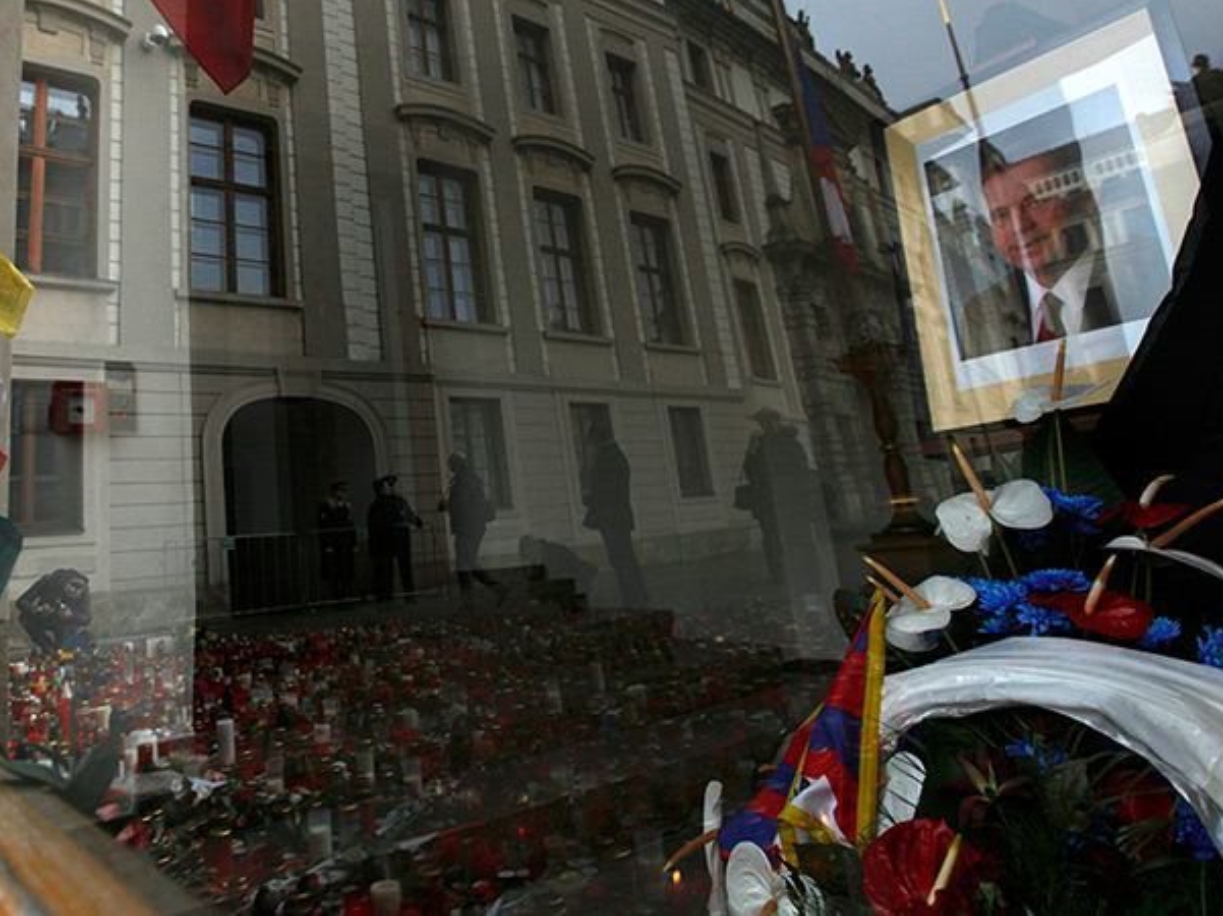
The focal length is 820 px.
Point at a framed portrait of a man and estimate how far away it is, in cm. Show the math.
Pixel: (1044, 218)
Opposite edges: (951, 426), (1134, 11)
Size in pixels = √((1134 − 951)² + (426 − 11)²) = 454 px
Real size ≈ 71.3 cm
Depth = focal length × real size ÷ size in pixels = 820 × 71.3 ÷ 454 = 128.8 cm
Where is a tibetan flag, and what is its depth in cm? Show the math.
Pixel: (827, 756)
Opposite edges: (770, 847), (884, 599)
Size in pixels = √((884 − 770)² + (847 − 599)²) = 273 px
Real size ≈ 23.6 cm
Depth = focal length × real size ÷ size in pixels = 820 × 23.6 ÷ 273 = 70.9 cm
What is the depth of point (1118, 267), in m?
1.201
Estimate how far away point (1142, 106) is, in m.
1.139
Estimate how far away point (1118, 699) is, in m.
0.621
